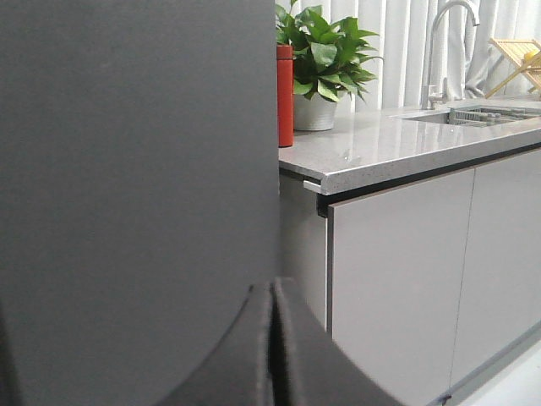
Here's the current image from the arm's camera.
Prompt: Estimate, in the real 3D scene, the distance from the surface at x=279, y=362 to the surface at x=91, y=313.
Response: It's about 56.5cm.

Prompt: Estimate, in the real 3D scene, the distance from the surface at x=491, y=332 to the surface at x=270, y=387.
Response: It's about 161.6cm.

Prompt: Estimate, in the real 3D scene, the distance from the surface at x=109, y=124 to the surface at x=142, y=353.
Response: It's about 34.8cm.

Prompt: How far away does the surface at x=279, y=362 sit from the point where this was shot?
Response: 8.8cm from the camera.

